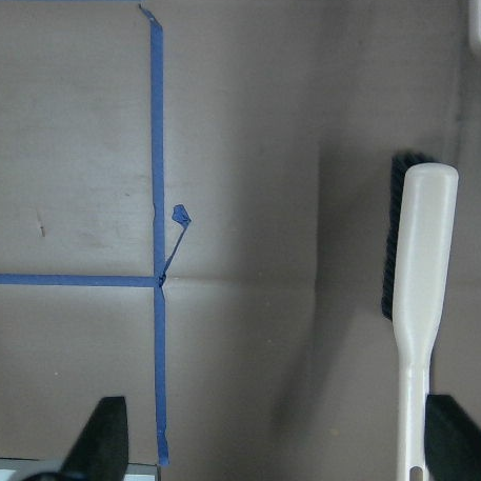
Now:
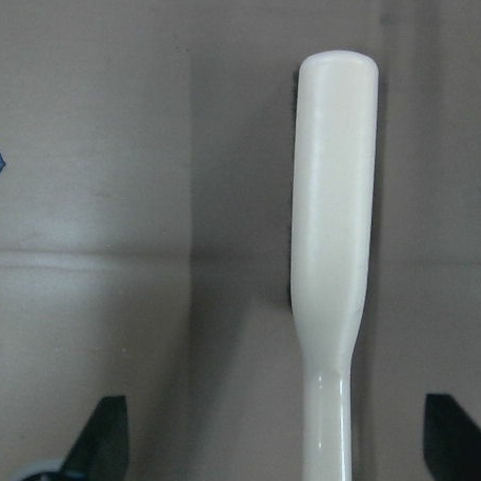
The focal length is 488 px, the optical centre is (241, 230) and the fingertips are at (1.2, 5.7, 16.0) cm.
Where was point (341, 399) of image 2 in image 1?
[423, 382]
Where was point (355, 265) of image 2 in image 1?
[435, 299]
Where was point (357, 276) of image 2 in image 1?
[436, 306]
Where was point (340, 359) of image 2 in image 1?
[423, 357]
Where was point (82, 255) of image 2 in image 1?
[242, 278]
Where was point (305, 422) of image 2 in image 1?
[399, 396]
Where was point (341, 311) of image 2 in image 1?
[425, 327]
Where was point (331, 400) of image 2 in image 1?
[416, 384]
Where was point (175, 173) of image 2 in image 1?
[306, 224]
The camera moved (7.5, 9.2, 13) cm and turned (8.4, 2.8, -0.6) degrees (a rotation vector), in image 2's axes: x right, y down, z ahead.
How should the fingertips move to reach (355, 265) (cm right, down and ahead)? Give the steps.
In image 1: (435, 299)
Lens distortion: small
Without the rotation = (435, 299) rotated by (-8.4, -2.8, 0.6) degrees = (412, 374)
Parallax in y = 374 - 265 = 109 px
Pixels from centre = 374 - 230 = 144 px
Depth = (focal length · move down - pixels from centre · move ahead) / parallax = (488 · 9.2 - 144 · 13) / 109 = (4489.6 - 1872) / 109 = 2617.6 / 109 = 24.0 cm
Right of the camera = (x - centre x) · depth / focal length = (355 - 241) · 24.0 / 488 = 5.6 cm
Down from the camera = (y - centre y) · depth / focal length = (265 - 230) · 24.0 / 488 = 1.7 cm
From the fingertips = (right, down, depth) - fingertips = (5.6, 1.7, 24.0) - (1.2, 5.7, 16.0) = (4.4, -4.0, 8.0) cm
Would the fingertips close on that exact spot? no
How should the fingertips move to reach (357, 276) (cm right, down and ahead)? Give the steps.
In image 1: (436, 306)
Lens distortion: small
Without the rotation = (436, 306) rotated by (-8.4, -2.8, 0.6) degrees = (414, 381)
Parallax in y = 381 - 276 = 105 px
Pixels from centre = 381 - 230 = 151 px
Depth = (focal length · move down - pixels from centre · move ahead) / parallax = (488 · 9.2 - 151 · 13) / 105 = (4489.6 - 1963) / 105 = 2526.6 / 105 = 24.1 cm
Right of the camera = (x - centre x) · depth / focal length = (357 - 241) · 24.1 / 488 = 5.7 cm
Down from the camera = (y - centre y) · depth / focal length = (276 - 230) · 24.1 / 488 = 2.3 cm
From the fingertips = (right, down, depth) - fingertips = (5.7, 2.3, 24.1) - (1.2, 5.7, 16.0) = (4.5, -3.4, 8.1) cm
Would the fingertips close on that exact spot? no
